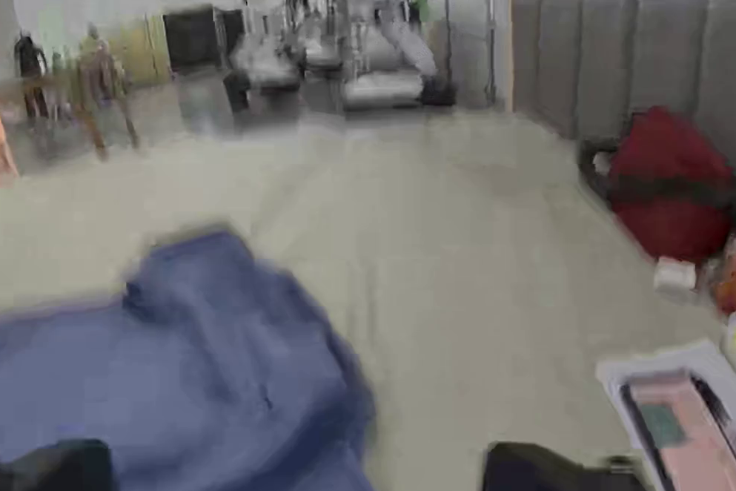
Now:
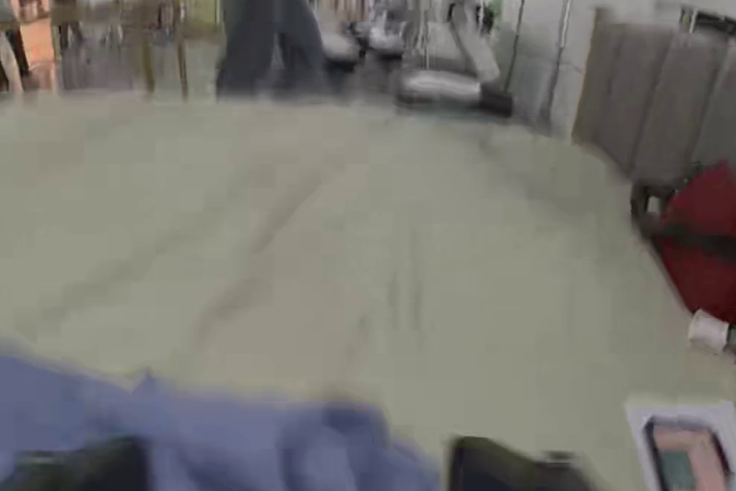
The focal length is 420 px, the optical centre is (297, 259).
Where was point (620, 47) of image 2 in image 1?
[540, 13]
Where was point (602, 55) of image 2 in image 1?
[524, 24]
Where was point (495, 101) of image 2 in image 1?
[437, 92]
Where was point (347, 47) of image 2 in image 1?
[286, 69]
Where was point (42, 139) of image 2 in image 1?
[8, 223]
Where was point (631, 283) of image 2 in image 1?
[590, 243]
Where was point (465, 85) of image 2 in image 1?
[406, 82]
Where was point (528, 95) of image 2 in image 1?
[470, 78]
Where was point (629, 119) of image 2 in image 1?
[563, 82]
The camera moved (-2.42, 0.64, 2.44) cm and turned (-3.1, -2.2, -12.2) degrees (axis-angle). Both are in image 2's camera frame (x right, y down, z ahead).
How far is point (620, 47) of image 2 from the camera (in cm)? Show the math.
Same point in image 1: (540, 13)
Lens distortion: too large to triangulate
Depth ≈ 69.5 cm
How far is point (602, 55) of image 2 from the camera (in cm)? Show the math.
Same point in image 1: (524, 24)
Lens distortion: too large to triangulate
Depth ≈ 77.5 cm
